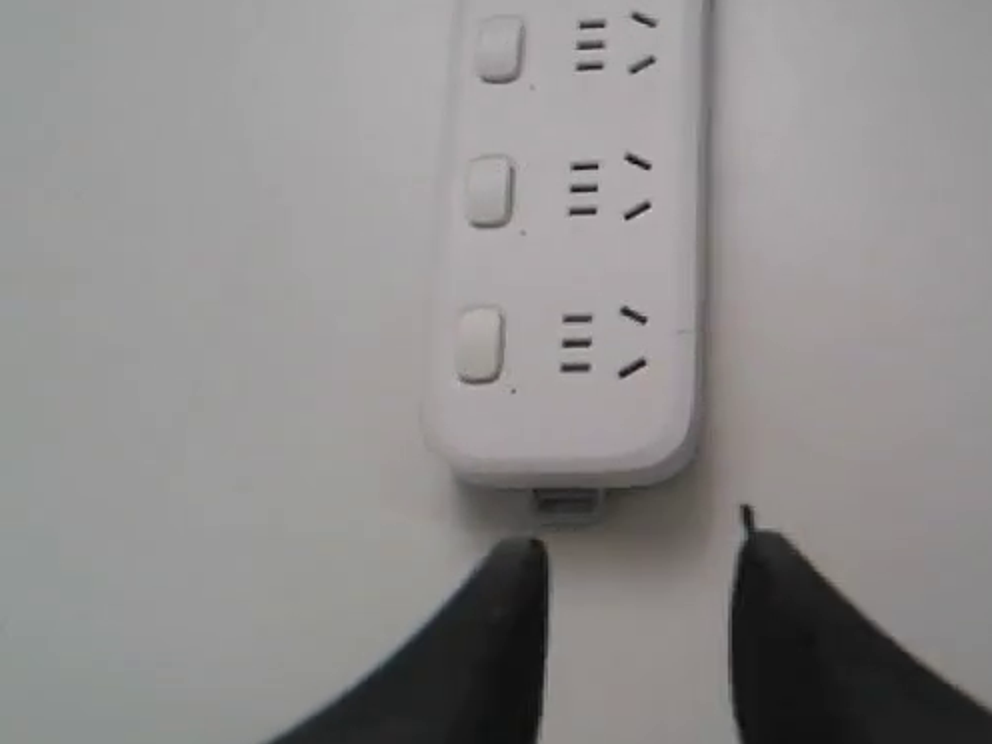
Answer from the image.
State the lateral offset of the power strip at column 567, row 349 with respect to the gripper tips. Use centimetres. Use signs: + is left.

1.8

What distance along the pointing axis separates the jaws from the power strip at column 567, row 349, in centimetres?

13.4

